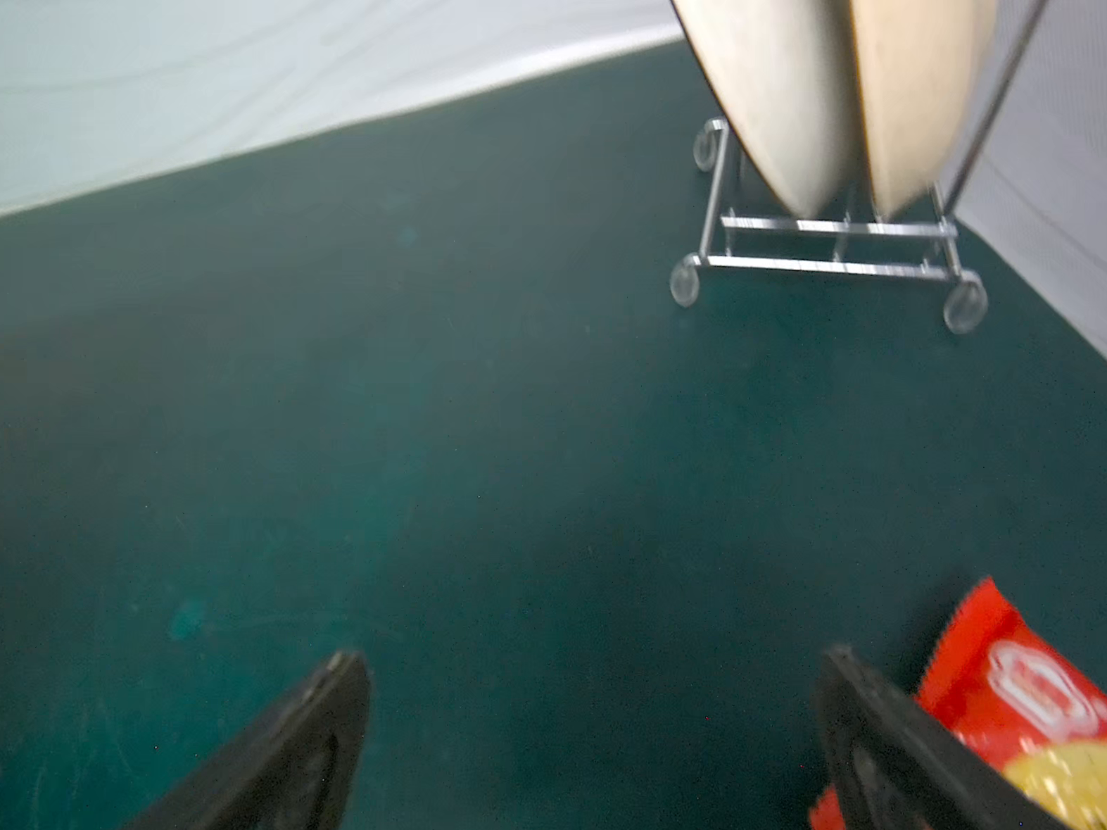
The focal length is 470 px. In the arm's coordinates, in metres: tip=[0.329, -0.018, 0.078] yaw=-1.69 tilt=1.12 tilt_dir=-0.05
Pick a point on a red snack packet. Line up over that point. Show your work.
Red snack packet: pixel (1033, 717)
Spot straight below the gripper: (607, 732)
Error right in the picture ≈ 0.116 m
Error up in the picture ≈ 0.001 m
Picture right, in the arm's axes = (cos(yaw), sin(yaw)) = (cos(-1.69), sin(-1.69)) = (-0.119, -0.993)
Picture up, in the arm's axes = (-sin(yaw), cos(yaw)) = (0.993, -0.119)
Move = error right × picture right + error up × picture up = 0.116 × (-0.119, -0.993) + 0.001 × (0.993, -0.119) = (-0.013, -0.115) m
Target = tip + move = (0.329, -0.018) + (-0.013, -0.115) = (0.316, -0.133) m
Distance to move = √((-0.013)² + (-0.115)²) = 0.116 m
Lined up already (within 0.02 m)? 0.116 ≥ 0.02, so no
